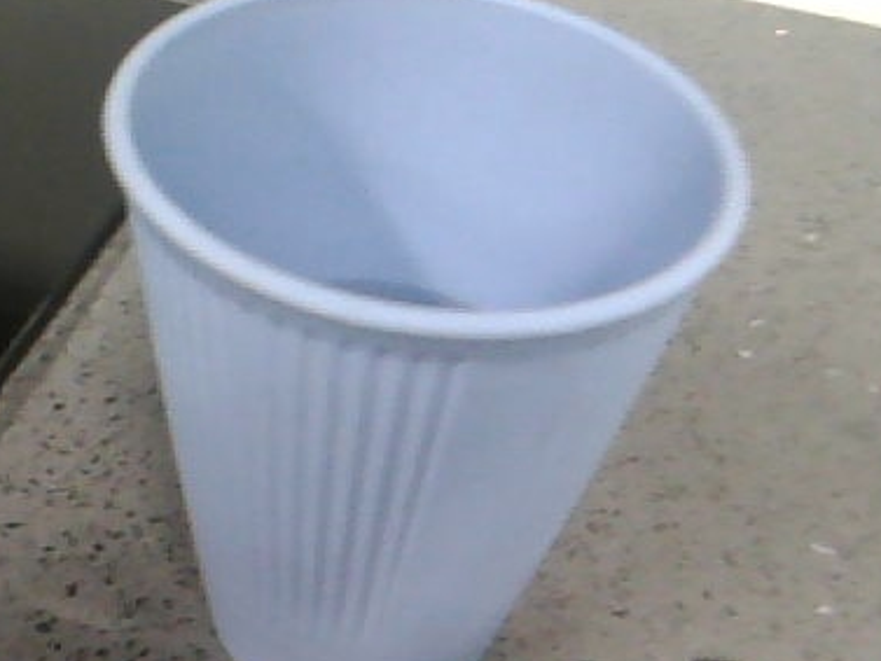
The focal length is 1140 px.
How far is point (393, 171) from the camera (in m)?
0.196
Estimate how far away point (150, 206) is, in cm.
13.5
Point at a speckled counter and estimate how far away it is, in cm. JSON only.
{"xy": [870, 377], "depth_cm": 28.5}
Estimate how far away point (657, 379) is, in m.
0.278
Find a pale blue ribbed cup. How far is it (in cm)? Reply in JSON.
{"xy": [424, 356], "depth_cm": 12.8}
